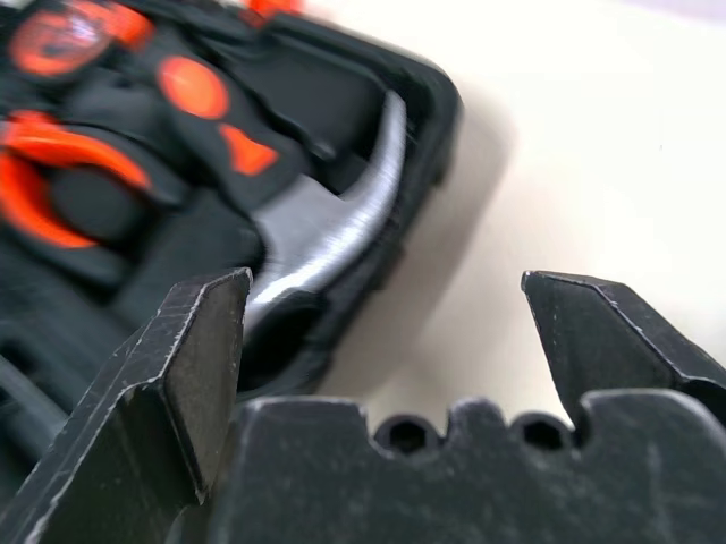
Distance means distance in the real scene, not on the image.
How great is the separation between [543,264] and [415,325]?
0.159 ft

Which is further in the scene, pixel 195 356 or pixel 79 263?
pixel 79 263

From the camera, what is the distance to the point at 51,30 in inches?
8.48

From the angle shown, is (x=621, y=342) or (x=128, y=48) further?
(x=128, y=48)

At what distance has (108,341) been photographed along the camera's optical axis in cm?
15.1

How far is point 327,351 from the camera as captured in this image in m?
0.14

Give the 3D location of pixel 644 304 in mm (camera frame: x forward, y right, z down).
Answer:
(72, 46, 5)

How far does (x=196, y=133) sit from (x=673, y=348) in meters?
0.17

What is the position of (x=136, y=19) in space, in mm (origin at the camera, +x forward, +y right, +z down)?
(210, -105, -118)

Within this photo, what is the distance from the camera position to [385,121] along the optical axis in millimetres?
168

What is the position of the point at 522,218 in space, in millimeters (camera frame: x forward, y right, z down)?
(161, 58, -19)

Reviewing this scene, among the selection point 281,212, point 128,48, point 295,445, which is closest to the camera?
point 295,445

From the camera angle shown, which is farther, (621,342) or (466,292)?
(466,292)

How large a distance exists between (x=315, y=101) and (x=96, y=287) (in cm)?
10.5

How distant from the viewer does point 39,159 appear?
18.4cm

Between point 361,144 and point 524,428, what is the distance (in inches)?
5.31

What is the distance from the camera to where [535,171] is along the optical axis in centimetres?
16.6

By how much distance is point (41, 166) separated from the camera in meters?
0.18

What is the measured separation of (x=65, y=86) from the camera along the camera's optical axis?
0.20 m

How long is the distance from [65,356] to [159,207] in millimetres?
61

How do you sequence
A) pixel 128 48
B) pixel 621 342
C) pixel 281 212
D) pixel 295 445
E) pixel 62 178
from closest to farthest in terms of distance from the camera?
pixel 295 445, pixel 621 342, pixel 281 212, pixel 62 178, pixel 128 48

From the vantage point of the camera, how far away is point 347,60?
17.7 centimetres

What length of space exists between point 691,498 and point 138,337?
6.8cm
